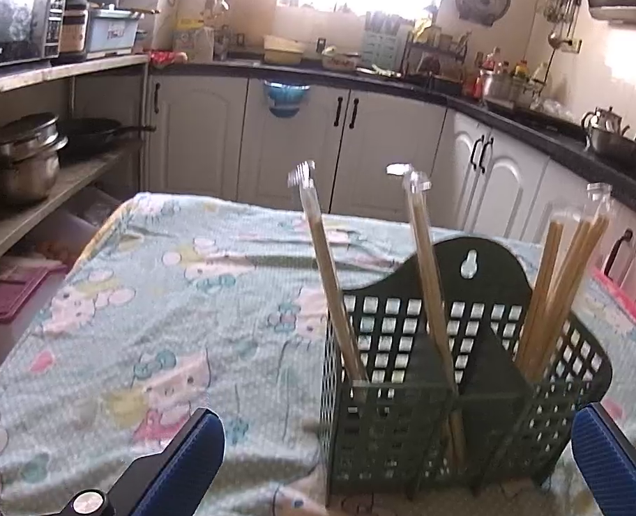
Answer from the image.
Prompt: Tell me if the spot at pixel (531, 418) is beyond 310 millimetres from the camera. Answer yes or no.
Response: no

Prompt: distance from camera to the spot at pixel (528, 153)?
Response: 1056 millimetres

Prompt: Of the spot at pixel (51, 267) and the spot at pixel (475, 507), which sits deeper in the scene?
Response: the spot at pixel (51, 267)

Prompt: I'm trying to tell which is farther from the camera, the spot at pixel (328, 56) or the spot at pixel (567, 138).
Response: the spot at pixel (328, 56)

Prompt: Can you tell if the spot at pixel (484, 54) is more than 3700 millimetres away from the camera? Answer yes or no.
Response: no

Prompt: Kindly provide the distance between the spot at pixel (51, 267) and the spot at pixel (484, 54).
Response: 2173 millimetres

